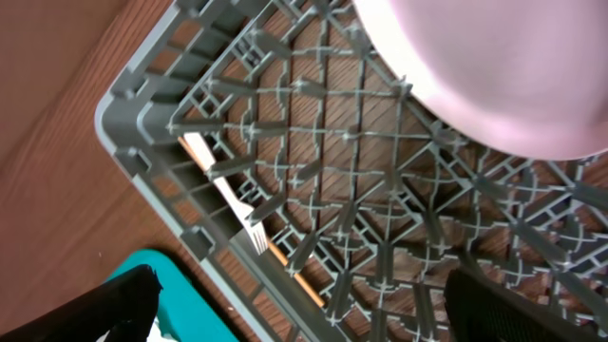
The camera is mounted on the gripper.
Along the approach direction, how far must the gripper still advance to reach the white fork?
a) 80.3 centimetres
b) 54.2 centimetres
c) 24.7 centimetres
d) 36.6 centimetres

c

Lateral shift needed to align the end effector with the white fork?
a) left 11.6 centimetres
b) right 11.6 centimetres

a

